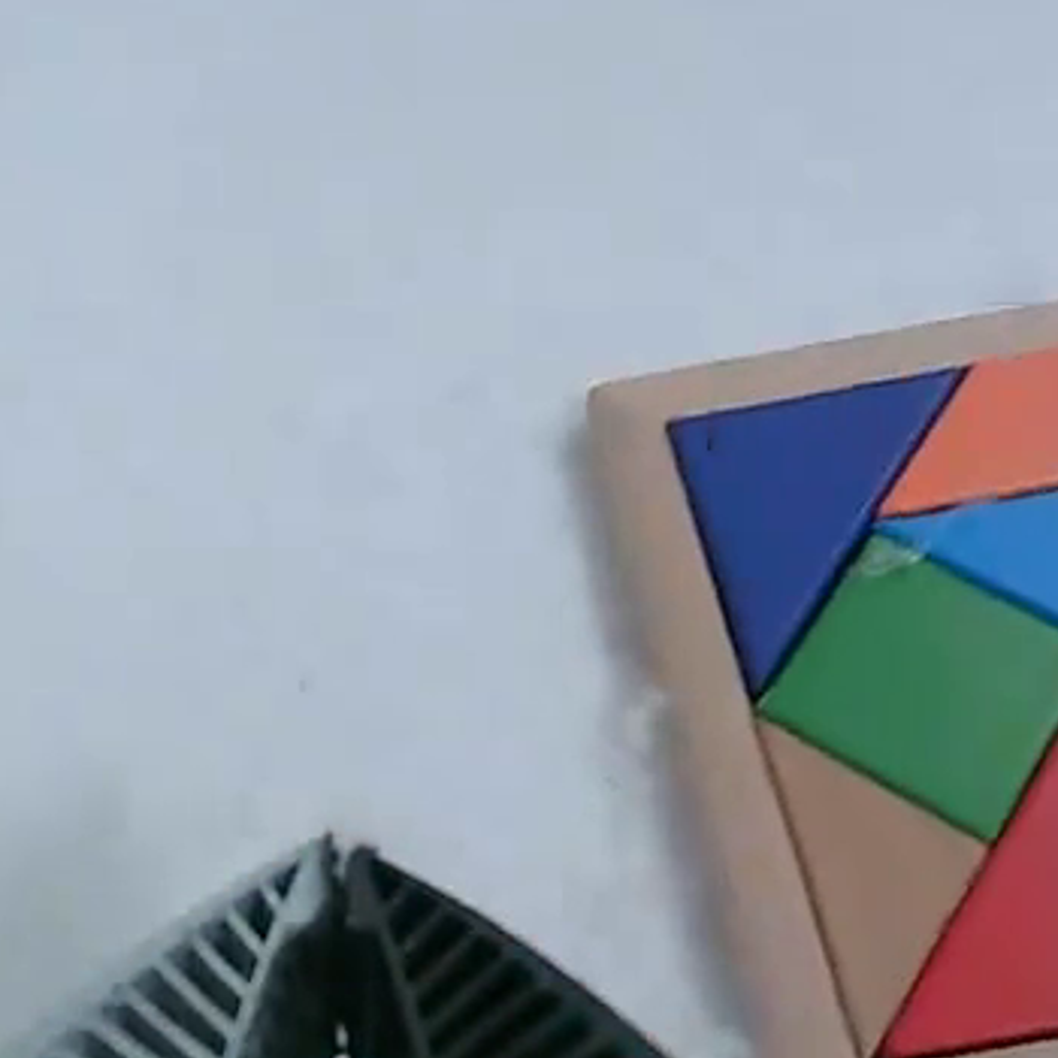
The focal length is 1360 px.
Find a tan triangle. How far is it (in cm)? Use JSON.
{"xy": [890, 869], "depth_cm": 18.6}
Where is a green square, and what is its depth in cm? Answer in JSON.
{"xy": [923, 681], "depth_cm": 19.4}
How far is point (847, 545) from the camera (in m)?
0.205
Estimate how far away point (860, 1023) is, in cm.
17.8
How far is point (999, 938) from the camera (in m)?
0.180
